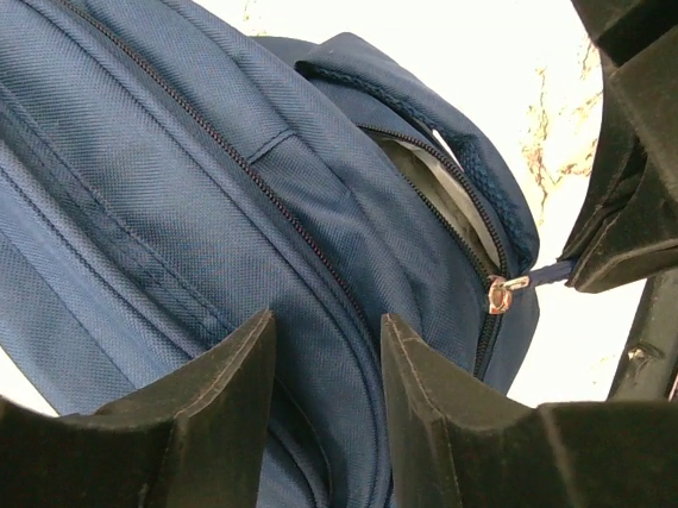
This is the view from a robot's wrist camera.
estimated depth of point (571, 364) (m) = 0.254
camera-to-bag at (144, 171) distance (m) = 0.144
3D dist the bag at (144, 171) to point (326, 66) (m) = 0.103
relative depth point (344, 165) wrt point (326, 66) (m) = -0.044
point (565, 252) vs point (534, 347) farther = point (534, 347)
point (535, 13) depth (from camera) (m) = 0.259
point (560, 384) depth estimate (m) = 0.256
